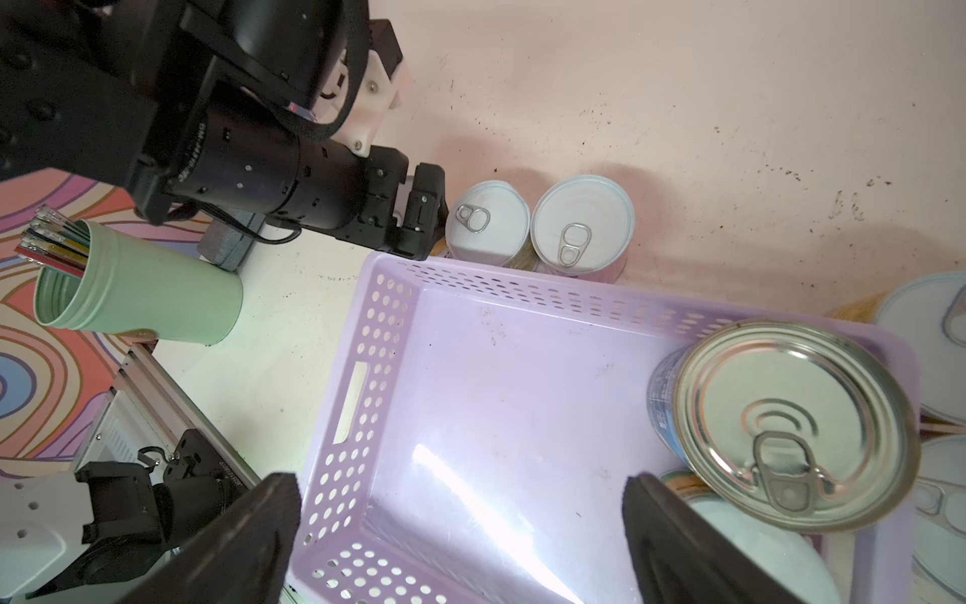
What's the forward offset of the lilac basket @ (470, 366) from the fingertips along the tool axis (inches)? Use a full sentence.
Answer:
Moving straight along its axis, the tool tip reaches the level of the lilac basket @ (470, 366) after 8.1 inches.
how far ahead of the gripper tips is the bigger blue-label can @ (794, 423) along its axis
Measure in inches. Use a full sentence.
Answer:
The bigger blue-label can @ (794, 423) lies ahead of the gripper tips, along the gripper axis, by 2.1 inches.
Do you need to move left to be aligned with the bigger blue-label can @ (794, 423)?
Answer:
No
